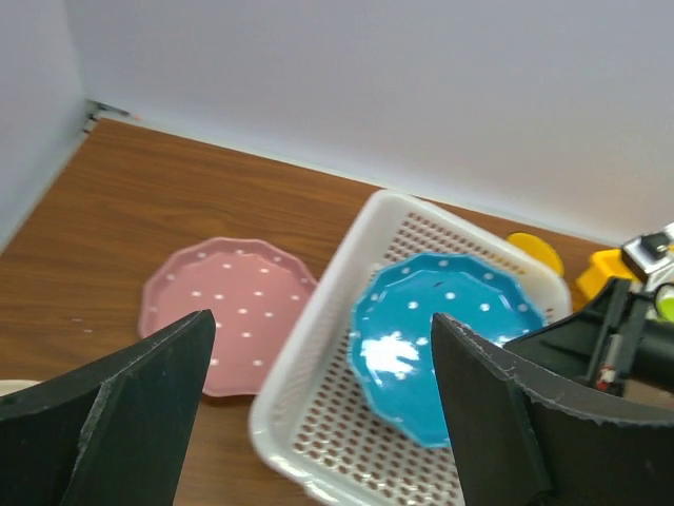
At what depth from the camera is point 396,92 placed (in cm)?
58.7

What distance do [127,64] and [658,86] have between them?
2.443 ft

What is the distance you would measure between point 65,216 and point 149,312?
17.3cm

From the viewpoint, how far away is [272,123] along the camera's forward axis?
0.64m

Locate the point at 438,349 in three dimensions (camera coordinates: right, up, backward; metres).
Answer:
(0.032, -0.031, -0.138)

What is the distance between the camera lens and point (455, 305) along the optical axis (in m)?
0.43

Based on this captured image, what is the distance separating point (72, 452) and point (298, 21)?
0.56 meters

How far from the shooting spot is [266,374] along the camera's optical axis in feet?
1.38

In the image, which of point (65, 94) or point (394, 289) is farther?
point (65, 94)

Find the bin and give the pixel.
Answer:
[316,348]

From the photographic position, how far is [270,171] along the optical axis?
0.62 metres

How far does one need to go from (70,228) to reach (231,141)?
26.8 centimetres

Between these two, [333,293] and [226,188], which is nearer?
[333,293]

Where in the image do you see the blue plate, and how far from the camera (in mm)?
(407, 329), 415 mm

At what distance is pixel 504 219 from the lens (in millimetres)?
720

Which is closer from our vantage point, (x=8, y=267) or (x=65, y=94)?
(x=8, y=267)

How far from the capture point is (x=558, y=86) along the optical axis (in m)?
0.57

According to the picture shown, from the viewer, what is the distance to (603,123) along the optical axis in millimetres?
613

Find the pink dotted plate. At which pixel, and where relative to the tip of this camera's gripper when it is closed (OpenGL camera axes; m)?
[226, 311], offset (-0.120, -0.036, -0.302)

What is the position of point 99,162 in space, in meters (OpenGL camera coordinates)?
(-0.323, 0.124, -0.537)
